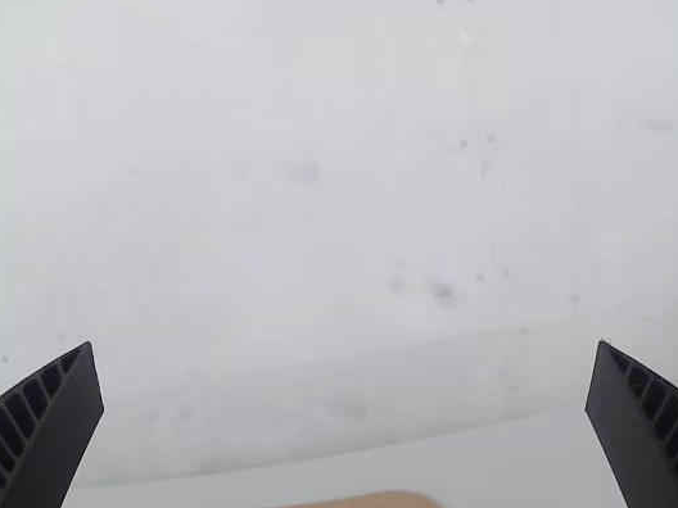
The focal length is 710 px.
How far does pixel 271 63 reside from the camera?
0.655 metres

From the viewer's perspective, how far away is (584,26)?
0.642m

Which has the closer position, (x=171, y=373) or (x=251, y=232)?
(x=251, y=232)

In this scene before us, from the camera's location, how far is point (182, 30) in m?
0.640

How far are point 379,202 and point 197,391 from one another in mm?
307

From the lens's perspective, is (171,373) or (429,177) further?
(171,373)

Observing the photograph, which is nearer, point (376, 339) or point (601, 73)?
point (601, 73)

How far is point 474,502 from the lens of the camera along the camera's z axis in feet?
1.434

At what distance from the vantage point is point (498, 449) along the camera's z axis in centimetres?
48.4

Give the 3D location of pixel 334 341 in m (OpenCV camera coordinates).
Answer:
(-0.005, 0.096, 0.773)

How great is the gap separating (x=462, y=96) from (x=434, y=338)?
269mm

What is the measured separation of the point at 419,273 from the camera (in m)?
0.742

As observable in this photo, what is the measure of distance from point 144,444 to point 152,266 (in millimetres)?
247

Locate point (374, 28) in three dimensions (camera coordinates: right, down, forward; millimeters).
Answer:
(33, -215, 644)

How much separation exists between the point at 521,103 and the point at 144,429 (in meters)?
0.575

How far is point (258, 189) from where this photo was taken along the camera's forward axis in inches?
27.64

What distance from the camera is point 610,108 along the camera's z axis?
67.3cm

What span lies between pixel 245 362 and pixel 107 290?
0.578 feet

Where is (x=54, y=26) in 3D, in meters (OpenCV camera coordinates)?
(-0.292, -0.236, 0.632)

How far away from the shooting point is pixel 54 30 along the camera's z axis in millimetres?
633

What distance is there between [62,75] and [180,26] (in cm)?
13.5
